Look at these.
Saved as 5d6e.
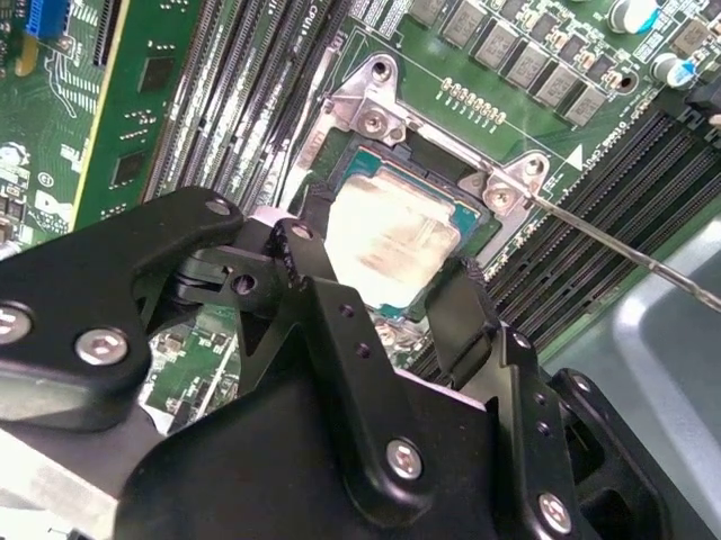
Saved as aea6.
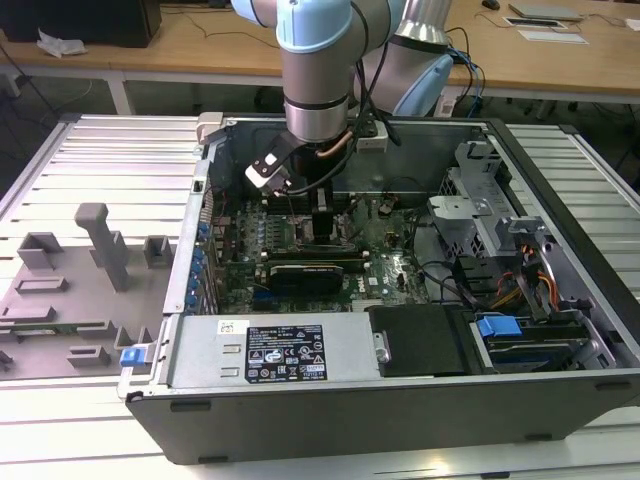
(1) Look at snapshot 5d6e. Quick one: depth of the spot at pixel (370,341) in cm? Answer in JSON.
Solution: {"value_cm": 7.9}
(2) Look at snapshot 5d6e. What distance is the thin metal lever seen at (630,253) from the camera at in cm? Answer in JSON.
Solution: {"value_cm": 15.2}
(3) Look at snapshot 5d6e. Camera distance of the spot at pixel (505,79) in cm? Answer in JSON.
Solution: {"value_cm": 12.6}
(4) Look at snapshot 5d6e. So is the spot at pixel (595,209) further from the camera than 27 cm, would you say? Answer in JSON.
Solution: {"value": false}
